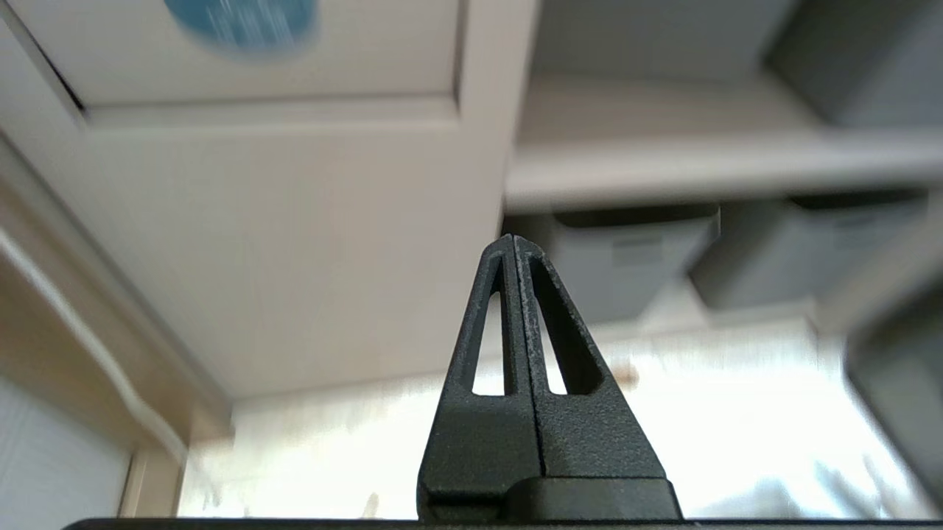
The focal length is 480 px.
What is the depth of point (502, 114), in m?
0.432
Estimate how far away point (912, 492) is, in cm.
81.3
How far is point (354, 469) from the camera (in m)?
0.753
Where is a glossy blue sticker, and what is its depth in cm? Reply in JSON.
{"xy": [253, 26], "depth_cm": 34.8}
